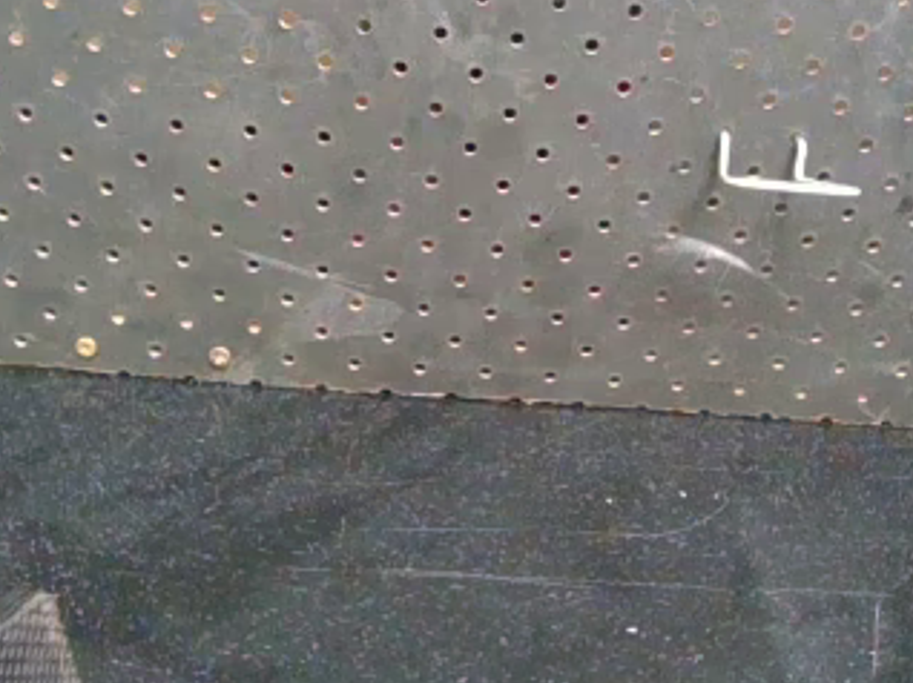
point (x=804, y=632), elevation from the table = 0 inches
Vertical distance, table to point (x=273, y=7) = 6 inches
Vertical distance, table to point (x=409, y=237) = 3 inches
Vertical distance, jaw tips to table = 6 inches
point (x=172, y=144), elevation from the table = 4 inches
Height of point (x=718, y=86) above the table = 5 inches
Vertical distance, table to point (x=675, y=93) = 5 inches
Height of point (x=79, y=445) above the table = 0 inches
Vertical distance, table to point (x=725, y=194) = 4 inches
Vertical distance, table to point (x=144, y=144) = 4 inches
